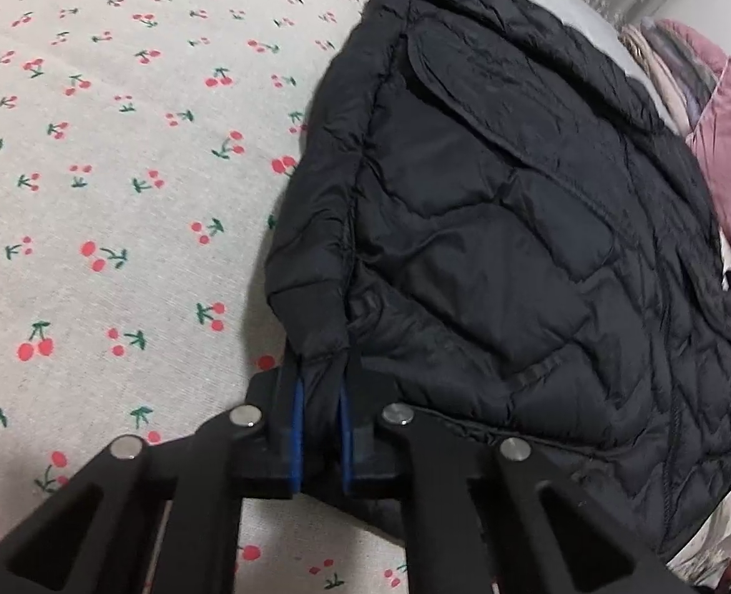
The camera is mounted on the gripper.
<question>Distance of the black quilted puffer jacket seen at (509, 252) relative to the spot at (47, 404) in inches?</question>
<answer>Approximately 7.8 in.</answer>
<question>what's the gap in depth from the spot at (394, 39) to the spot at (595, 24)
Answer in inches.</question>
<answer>Approximately 23.1 in.</answer>
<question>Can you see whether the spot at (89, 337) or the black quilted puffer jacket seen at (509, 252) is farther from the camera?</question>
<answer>The black quilted puffer jacket seen at (509, 252).</answer>
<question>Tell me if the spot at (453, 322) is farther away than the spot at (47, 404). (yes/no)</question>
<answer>Yes.</answer>
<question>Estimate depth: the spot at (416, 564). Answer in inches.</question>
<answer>Approximately 1.9 in.</answer>
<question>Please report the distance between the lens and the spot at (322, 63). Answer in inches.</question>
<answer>Approximately 7.7 in.</answer>
